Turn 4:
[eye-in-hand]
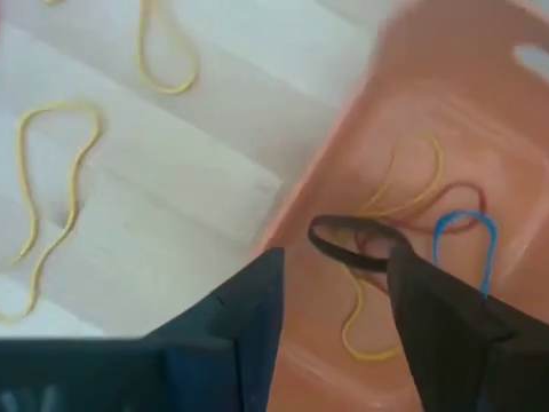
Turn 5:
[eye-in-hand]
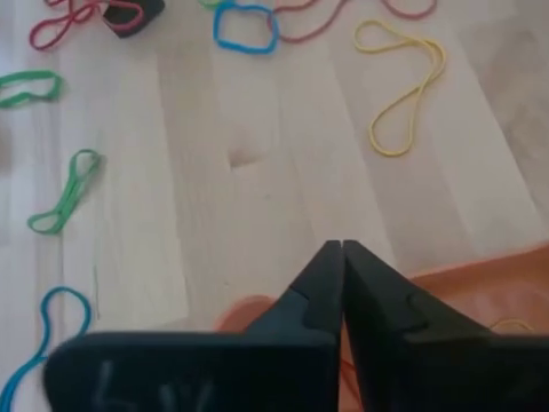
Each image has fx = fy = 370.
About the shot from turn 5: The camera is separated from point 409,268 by 23 cm.
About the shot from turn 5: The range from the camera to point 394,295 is 7 cm.
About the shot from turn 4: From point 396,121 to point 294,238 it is 9 cm.
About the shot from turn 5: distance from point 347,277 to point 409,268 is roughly 15 cm
